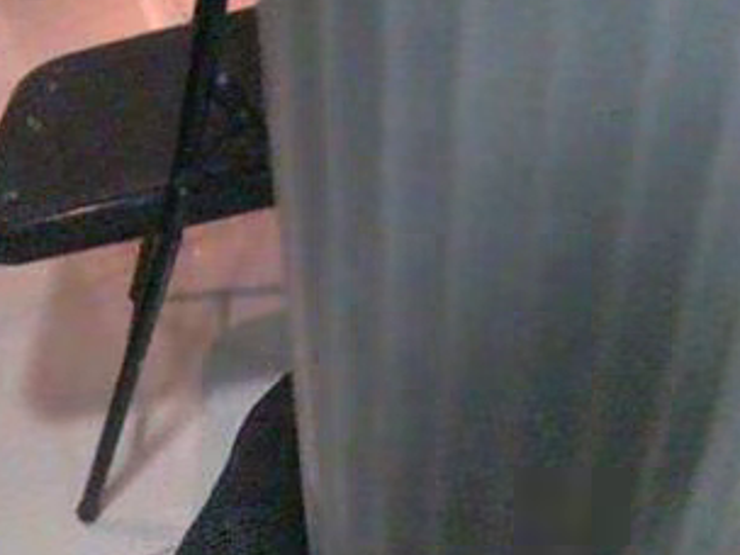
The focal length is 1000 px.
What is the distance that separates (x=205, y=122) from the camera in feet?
2.71

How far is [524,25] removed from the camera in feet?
0.15

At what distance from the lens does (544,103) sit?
47 millimetres

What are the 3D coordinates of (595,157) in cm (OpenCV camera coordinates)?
(1.1, -0.6, 4.8)

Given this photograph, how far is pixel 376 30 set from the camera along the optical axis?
4.8 cm

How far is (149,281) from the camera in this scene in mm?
903

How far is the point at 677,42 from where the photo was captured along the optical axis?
0.05 meters

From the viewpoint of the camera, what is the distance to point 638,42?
0.05 m

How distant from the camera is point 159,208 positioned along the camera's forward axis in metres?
0.86

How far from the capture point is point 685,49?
0.151ft
